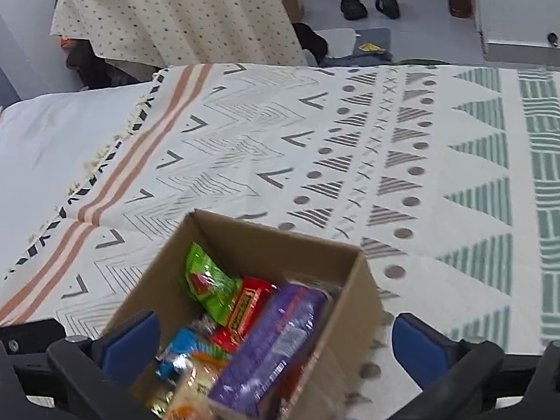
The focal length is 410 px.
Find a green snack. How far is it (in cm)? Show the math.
Location: (213, 288)
Endpoints: (185, 264), (232, 304)
Size in pixels = √((232 − 185)² + (304 − 264)²) = 62 px
Actual size ≈ 5.1 cm
Distance from the camera = focal length × actual size / size in pixels = 410 × 5.1 / 62 = 33.7 cm
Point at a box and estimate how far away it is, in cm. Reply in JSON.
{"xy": [243, 248], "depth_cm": 33.2}
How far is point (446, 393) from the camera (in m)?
0.067
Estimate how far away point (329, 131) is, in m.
0.549
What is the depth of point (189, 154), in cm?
60.7
